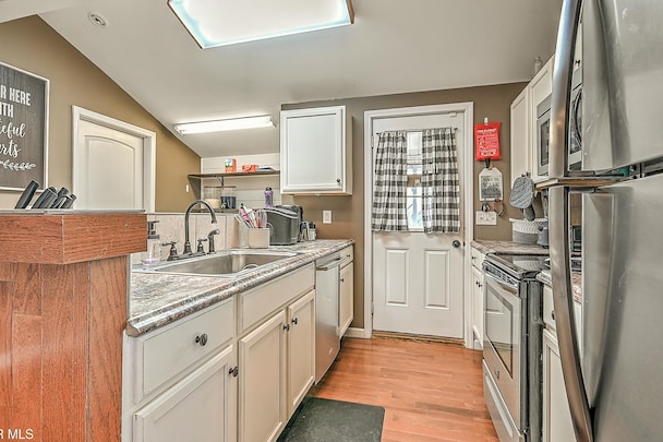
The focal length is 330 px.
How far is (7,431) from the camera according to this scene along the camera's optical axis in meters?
0.76

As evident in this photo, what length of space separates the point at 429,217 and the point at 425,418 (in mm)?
1679

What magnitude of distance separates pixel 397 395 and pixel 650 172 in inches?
82.5

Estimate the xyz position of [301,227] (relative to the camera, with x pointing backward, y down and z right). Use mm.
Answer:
(-3038, 60, -277)

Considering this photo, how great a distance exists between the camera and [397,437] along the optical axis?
1.75m

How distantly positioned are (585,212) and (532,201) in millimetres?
2421

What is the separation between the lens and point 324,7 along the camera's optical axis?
7.39ft

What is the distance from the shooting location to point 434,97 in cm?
308

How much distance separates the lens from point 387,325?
322 cm

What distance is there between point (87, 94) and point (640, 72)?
12.5ft

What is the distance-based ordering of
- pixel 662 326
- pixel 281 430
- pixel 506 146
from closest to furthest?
1. pixel 662 326
2. pixel 281 430
3. pixel 506 146

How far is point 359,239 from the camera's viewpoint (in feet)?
10.7

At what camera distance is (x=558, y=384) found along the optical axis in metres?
1.14

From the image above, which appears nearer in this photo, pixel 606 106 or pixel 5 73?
pixel 606 106

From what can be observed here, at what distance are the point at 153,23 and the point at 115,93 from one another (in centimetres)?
106

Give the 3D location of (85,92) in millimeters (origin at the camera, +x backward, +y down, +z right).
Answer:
(-3006, -1173, -2245)

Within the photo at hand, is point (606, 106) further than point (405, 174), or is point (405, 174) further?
point (405, 174)

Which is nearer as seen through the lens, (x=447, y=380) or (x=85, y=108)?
(x=447, y=380)

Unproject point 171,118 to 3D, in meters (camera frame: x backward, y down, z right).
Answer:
(-3.69, -1.14, -1.78)

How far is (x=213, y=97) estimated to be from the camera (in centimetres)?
332

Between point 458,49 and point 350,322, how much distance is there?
2488 mm

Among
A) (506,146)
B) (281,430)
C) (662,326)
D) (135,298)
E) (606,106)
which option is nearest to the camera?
(662,326)

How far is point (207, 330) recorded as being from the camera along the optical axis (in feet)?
3.39
